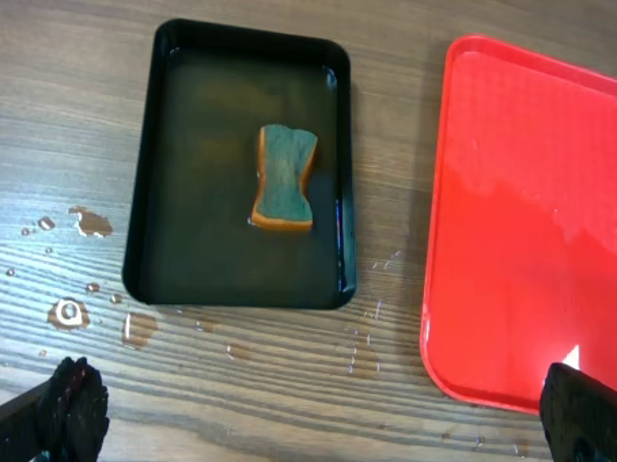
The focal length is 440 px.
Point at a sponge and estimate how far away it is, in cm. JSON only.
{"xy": [287, 144], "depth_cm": 39.8}
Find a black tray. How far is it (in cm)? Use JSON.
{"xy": [238, 79], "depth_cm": 43.8}
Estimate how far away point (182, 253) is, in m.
0.379
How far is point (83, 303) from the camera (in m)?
0.356
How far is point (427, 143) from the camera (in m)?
0.471
